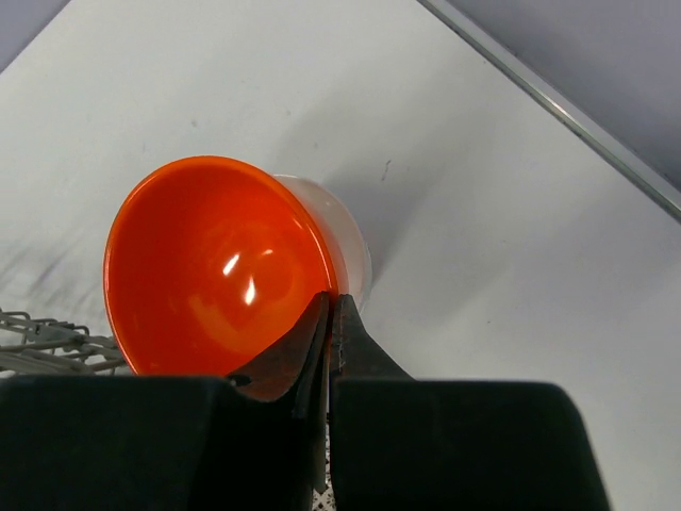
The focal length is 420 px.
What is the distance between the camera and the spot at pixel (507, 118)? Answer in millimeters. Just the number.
329
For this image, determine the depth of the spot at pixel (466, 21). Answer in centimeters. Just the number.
35.4
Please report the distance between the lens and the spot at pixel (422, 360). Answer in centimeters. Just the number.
31.9
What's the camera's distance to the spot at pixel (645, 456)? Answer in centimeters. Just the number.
28.6
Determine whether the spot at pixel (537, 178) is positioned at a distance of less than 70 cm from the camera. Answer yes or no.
yes
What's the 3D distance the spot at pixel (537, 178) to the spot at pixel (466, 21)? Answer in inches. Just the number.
5.9
